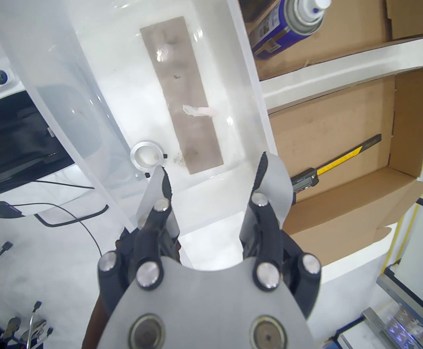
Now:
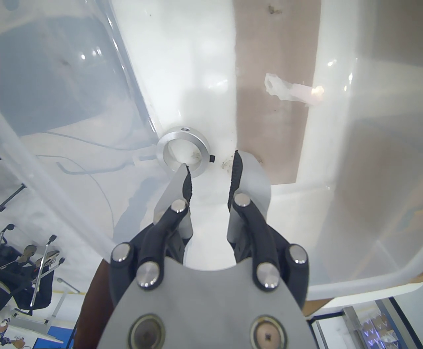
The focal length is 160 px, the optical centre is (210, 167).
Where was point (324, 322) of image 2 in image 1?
[349, 333]
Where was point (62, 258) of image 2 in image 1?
[51, 328]
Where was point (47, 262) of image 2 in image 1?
[35, 334]
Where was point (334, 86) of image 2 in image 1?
[220, 104]
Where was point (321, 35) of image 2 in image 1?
[203, 82]
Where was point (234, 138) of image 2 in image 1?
[176, 141]
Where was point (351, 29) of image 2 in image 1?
[217, 76]
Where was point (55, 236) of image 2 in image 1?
[39, 303]
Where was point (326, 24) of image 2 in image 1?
[204, 77]
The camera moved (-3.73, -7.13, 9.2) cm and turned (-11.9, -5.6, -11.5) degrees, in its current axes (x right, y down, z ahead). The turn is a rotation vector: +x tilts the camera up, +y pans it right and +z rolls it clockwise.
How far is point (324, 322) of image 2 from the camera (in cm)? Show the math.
Match in image 1: (349, 333)
Lens distortion: too large to triangulate
Depth by eye ≈ 305.1 cm
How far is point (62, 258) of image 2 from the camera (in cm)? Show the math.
Match in image 1: (51, 328)
Lens distortion: too large to triangulate
Depth by eye ≈ 166.3 cm
